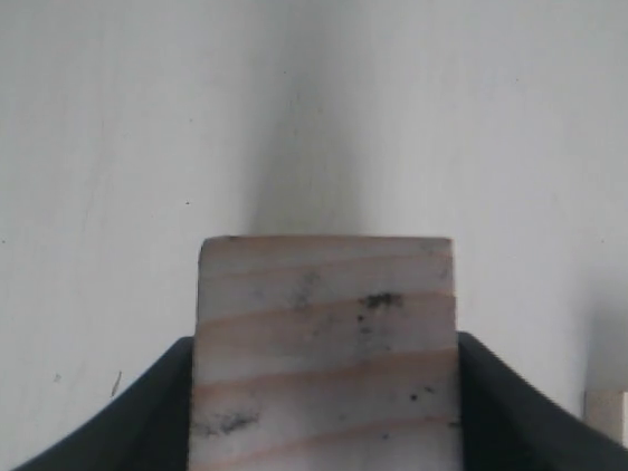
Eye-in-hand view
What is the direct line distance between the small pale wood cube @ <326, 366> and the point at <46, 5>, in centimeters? About 37.4 cm, straight-line.
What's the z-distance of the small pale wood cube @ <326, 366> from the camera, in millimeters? Roughly 99 mm.
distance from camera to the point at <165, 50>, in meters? 0.369 m from the camera.
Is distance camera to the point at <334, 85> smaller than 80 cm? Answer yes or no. yes
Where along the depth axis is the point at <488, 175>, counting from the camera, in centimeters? Close to 35.9 cm.
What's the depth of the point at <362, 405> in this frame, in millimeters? Around 87 mm.
